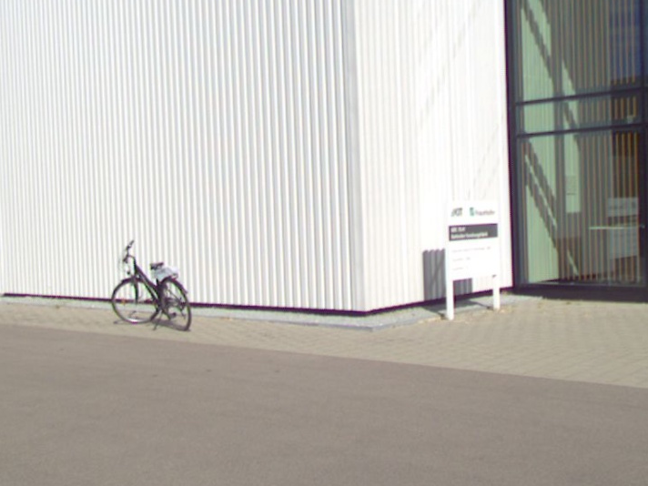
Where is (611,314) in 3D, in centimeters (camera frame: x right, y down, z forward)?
(371, 90, 1199)

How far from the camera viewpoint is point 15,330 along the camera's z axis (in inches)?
513

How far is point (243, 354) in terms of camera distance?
9743 mm

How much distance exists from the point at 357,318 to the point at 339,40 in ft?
11.6

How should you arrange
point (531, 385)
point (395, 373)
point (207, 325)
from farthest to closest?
1. point (207, 325)
2. point (395, 373)
3. point (531, 385)

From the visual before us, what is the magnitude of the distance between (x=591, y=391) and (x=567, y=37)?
314 inches

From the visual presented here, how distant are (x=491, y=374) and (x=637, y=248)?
20.2 feet

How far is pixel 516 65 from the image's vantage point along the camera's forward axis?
14817mm

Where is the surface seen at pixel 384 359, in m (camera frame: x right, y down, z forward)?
(0.59, 1.12, 9.00)

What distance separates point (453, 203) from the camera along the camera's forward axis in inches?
526

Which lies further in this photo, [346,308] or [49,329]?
[49,329]

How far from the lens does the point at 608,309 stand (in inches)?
495

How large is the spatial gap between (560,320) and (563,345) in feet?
6.99

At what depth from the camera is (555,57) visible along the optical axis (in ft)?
52.2

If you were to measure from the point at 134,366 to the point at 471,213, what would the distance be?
5.05m

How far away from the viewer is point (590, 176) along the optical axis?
1683cm

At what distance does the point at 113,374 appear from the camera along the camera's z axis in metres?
8.87

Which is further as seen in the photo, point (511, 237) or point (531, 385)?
point (511, 237)

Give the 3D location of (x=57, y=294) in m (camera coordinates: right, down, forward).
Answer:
(-4.87, 0.91, 16.37)

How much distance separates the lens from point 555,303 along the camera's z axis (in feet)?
45.0

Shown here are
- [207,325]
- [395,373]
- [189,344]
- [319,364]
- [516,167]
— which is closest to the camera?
[395,373]

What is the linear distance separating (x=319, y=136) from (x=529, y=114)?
172 inches
